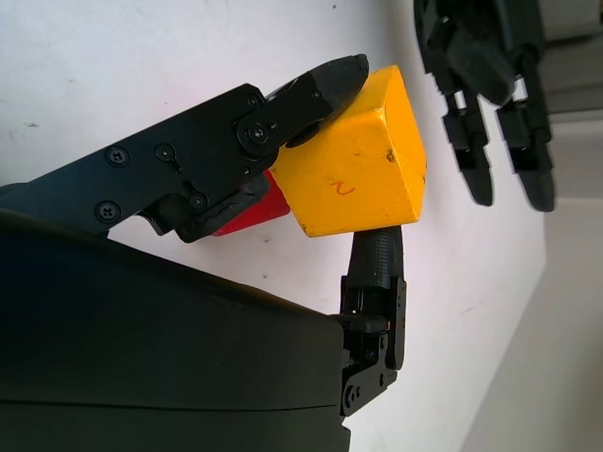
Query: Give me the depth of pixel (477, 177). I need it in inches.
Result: 12.8 in
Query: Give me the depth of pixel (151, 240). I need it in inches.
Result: 8.4 in
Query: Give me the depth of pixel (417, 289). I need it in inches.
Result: 18.1 in
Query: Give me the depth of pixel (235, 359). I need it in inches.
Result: 2.8 in
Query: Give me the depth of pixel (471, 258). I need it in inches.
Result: 22.7 in
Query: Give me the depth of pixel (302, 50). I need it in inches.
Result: 10.9 in
